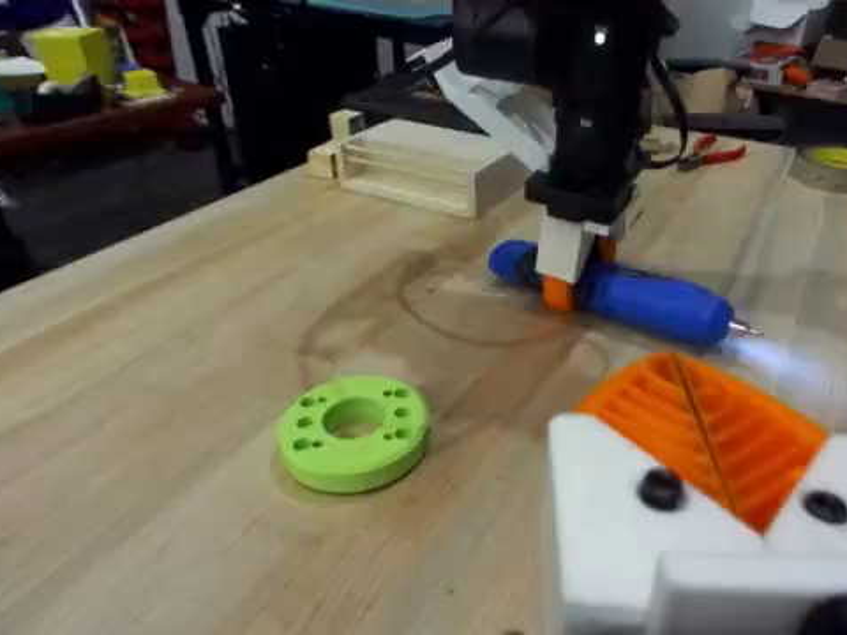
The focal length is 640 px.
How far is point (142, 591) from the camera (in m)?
0.312
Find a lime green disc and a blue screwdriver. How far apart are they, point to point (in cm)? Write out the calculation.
Lime green disc: at (353, 429), depth ≈ 40.4 cm
Blue screwdriver: at (662, 306), depth ≈ 48.6 cm
Gap in the image plane ≈ 22.7 cm
Depth gap = 48.6 − 40.4 = 8.2 cm
Straight-line distance = √(gap in the image plane² + depth gap²) = √(22.7² + 8.2²) = 24.1 cm
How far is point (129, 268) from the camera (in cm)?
57.9
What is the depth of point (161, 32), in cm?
362.7
